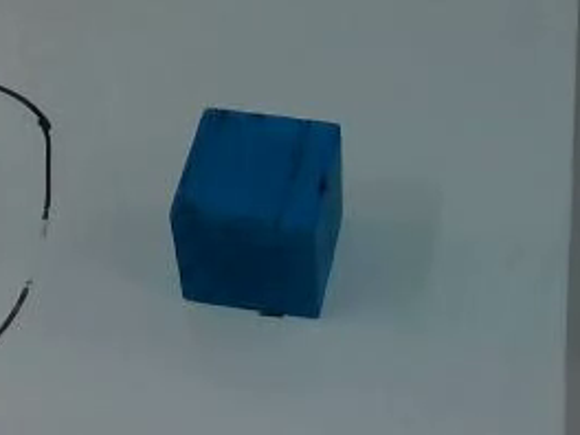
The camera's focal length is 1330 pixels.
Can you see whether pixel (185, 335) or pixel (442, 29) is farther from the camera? Pixel (442, 29).
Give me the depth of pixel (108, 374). 45.4 centimeters.
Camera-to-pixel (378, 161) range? 51.4 centimeters.
